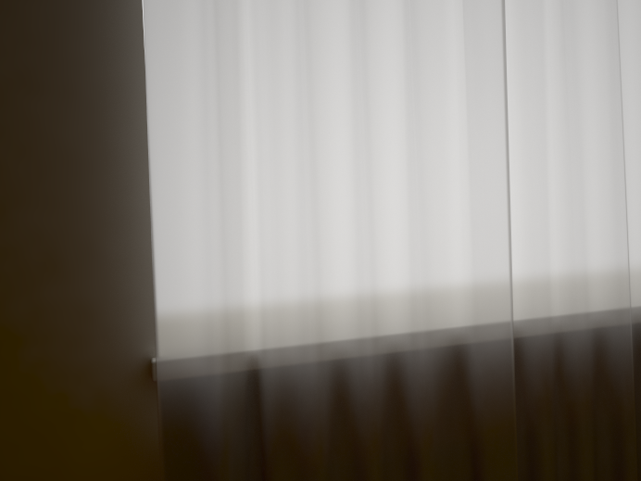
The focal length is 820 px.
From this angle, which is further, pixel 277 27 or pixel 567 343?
pixel 567 343

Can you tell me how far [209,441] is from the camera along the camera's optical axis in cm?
154

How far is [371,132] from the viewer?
1571 millimetres

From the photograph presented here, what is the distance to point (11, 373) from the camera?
1.55 meters

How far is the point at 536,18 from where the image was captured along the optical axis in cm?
163

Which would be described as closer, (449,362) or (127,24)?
(127,24)

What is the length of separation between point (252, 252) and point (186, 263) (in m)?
0.13

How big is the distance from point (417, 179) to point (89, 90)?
25.2 inches

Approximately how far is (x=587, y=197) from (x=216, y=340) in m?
0.83

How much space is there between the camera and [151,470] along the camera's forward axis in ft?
5.33

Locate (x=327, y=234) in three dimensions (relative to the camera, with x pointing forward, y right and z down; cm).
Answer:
(159, 1, -1)

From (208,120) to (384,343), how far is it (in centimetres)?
56

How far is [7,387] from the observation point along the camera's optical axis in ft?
5.09

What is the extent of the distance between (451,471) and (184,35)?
3.31ft

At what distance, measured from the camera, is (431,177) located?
162 cm

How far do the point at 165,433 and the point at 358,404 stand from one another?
362 millimetres

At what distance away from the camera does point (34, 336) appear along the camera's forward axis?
5.09 ft

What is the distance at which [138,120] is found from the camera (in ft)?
5.12

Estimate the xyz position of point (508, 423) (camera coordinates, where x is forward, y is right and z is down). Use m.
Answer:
(1.67, 0.38, 0.37)

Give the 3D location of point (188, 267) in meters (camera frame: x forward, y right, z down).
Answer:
(1.53, -0.24, 0.05)

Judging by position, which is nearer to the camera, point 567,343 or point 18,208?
point 18,208
